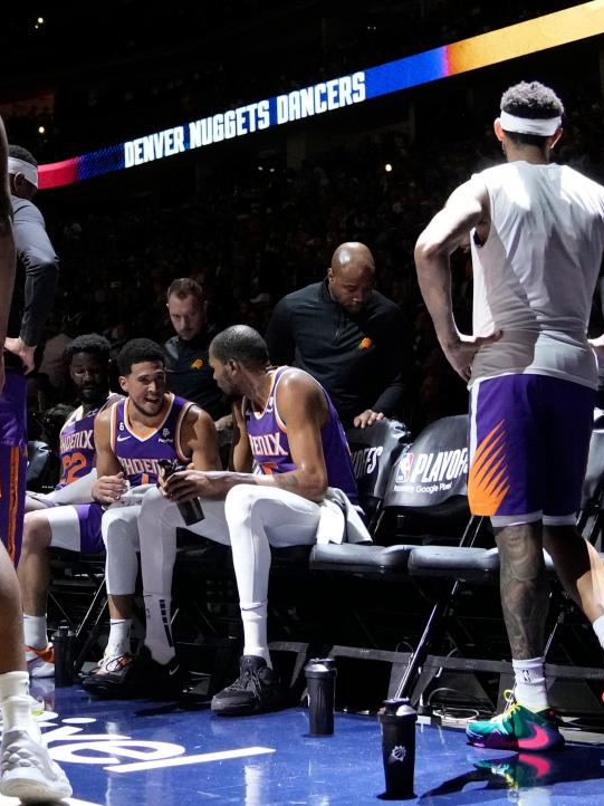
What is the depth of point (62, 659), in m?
5.07
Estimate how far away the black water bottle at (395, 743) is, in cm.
293.8
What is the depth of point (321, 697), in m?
3.76
